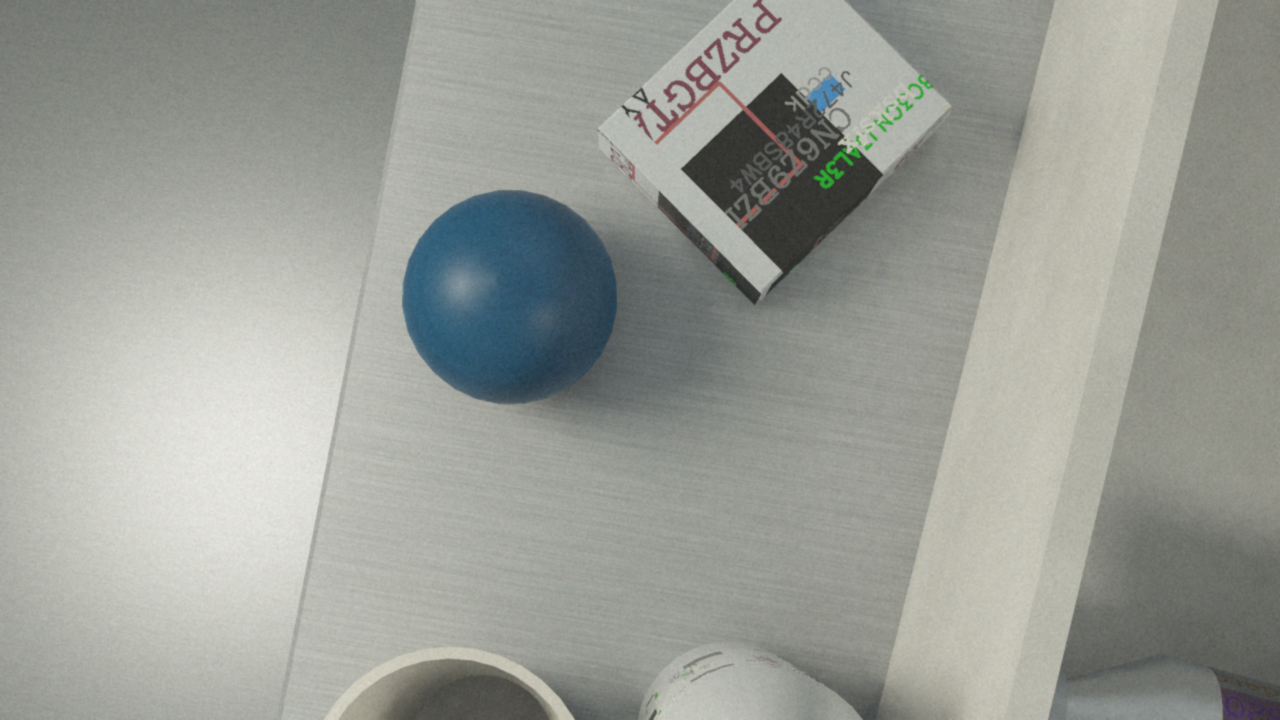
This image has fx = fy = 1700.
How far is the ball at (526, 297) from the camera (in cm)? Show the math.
Real size ≈ 6.5 cm
Endpoints: (402, 297), (616, 297)
Size in the image = 616 - 402 = 214 px
Depth = focal length × real size / size in the image = 1700 × 6.5 / 214 = 51.6 cm
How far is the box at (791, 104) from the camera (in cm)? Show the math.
Real size ≈ 9.0 cm
Endpoints: (671, 221), (872, 26)
Size in the image = √((872 - 671)² + (221 - 26)²) = 280 px
Depth = focal length × real size / size in the image = 1700 × 9.0 / 280 = 54.6 cm
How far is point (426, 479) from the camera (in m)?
0.555
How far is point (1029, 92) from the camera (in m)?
0.572
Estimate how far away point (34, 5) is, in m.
1.289
